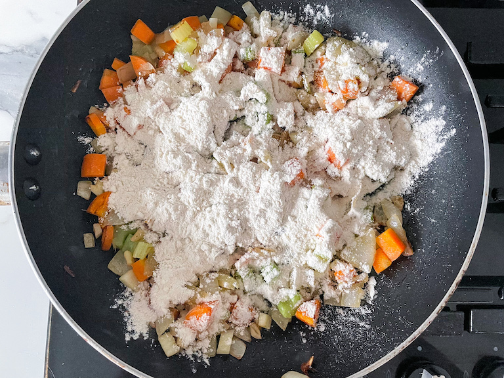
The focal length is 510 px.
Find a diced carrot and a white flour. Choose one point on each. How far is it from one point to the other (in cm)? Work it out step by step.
Diced carrot: pixel (390, 244), depth ≈ 31.0 cm
White flour: pixel (254, 174), depth ≈ 30.8 cm
Offset across the image ≈ 9.4 cm
Depth offset = 31.0 - 30.8 = 0.2 cm
Distance = √(offset across the image² + depth offset²) = √(9.4² + 0.2²) = 9.4 cm
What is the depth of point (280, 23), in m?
0.338
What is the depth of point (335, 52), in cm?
32.7
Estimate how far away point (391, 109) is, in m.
0.316
